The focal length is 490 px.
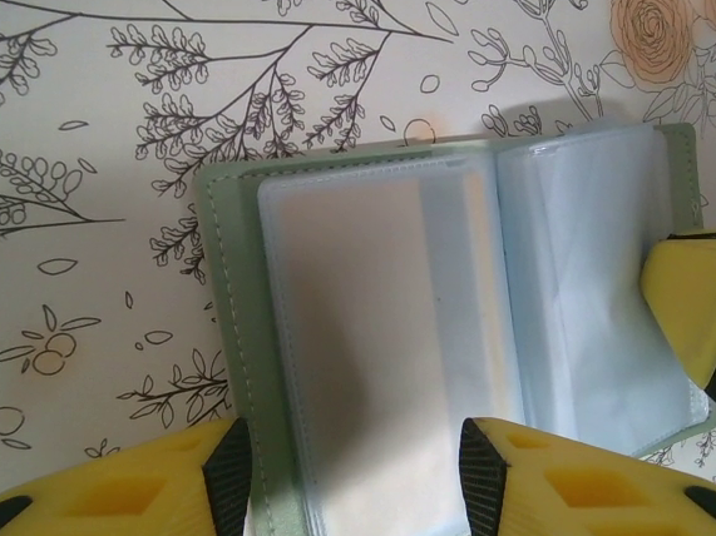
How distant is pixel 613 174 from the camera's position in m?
0.14

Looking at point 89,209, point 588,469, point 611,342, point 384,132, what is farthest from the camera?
point 611,342

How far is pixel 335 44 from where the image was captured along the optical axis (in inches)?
4.46

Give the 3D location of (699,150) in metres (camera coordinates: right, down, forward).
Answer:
(0.118, -0.041, 0.170)

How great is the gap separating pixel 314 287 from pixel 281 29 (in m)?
0.06

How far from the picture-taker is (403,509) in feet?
0.40

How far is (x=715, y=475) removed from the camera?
184 millimetres

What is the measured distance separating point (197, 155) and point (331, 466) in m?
0.08

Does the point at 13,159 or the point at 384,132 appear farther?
the point at 384,132

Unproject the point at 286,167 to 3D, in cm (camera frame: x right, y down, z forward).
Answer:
(-1.6, -2.2, 10.8)

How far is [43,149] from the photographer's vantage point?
90mm

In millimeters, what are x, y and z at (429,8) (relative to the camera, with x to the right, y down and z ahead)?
(18, -66, 123)

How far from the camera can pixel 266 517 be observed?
11.0 centimetres

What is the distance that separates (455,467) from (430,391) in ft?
0.07

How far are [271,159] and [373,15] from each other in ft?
0.14

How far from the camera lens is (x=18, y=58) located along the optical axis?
88 mm

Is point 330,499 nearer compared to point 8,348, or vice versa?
point 8,348

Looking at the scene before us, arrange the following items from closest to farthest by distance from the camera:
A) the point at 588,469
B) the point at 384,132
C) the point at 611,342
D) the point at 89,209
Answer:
the point at 588,469, the point at 89,209, the point at 384,132, the point at 611,342

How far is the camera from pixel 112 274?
9.7 centimetres

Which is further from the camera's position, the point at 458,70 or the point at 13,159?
the point at 458,70

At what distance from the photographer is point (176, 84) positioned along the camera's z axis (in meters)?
0.10

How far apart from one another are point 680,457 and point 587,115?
0.12 metres

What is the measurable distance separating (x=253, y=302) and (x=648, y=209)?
12.0cm
